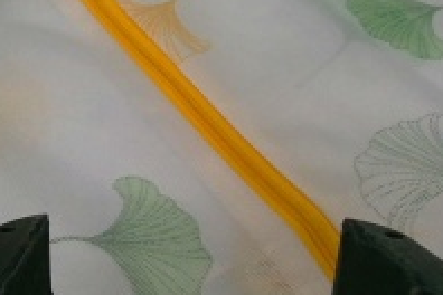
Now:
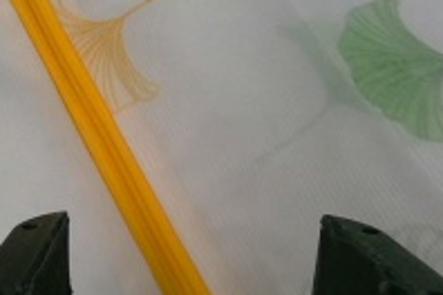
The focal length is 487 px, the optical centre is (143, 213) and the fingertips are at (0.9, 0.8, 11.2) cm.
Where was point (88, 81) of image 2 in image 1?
[152, 45]
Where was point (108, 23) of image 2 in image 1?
[162, 5]
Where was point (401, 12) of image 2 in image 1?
out of view
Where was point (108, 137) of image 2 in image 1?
[175, 80]
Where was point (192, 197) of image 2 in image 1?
[251, 112]
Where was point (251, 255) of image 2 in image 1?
[306, 146]
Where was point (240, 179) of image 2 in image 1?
[286, 97]
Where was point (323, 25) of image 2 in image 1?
out of view
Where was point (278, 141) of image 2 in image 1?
[310, 70]
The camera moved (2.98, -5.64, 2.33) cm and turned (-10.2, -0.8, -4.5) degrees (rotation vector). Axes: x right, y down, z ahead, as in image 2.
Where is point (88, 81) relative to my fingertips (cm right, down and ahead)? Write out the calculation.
Same point in image 1: (152, 45)
Lens distortion: small
With the camera's turn undone = (152, 45) rotated by (10.2, 0.8, 4.5) degrees = (178, -58)
Disparity in y = -58 - 81 = -139 px
Pixels from centre = -58 - 213 = -271 px
Depth = (focal length * move down - pixels from centre * move ahead) / disparity = (487 * (-5.64) - (-271) * 2.33) / (-139) = (-2746.68 - (-631.43)) / (-139) = -2115.25 / (-139) = 15.2 cm
Right of the camera = (x - centre x) * depth / focal length = (88 - 143) * 15.2 / 487 = -1.7 cm
Down from the camera = (y - centre y) * depth / focal length = (81 - 213) * 15.2 / 487 = -4.1 cm
Offset = (right, down, depth) - fingertips = (-1.7, -4.1, 15.2) - (0.9, 0.8, 11.2) = (-2.6, -4.9, 4.0) cm
Would closing now pinch that exact spot? no
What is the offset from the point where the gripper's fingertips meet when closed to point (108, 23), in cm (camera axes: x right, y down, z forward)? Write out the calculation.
Same point in image 1: (162, 5)
Lens distortion: small
With the camera's turn undone = (162, 5) rotated by (10.2, 0.8, 4.5) degrees = (193, -105)
Disparity in y = -105 - 23 = -128 px
Pixels from centre = -105 - 213 = -318 px
Depth = (focal length * move down - pixels from centre * move ahead) / disparity = (487 * (-5.64) - (-318) * 2.33) / (-128) = (-2746.68 - (-740.94)) / (-128) = -2005.74 / (-128) = 15.7 cm
Right of the camera = (x - centre x) * depth / focal length = (108 - 143) * 15.7 / 487 = -1.1 cm
Down from the camera = (y - centre y) * depth / focal length = (23 - 213) * 15.7 / 487 = -6.1 cm
Offset = (right, down, depth) - fingertips = (-1.1, -6.1, 15.7) - (0.9, 0.8, 11.2) = (-2.0, -6.9, 4.5) cm
Would closing now pinch that exact spot? no
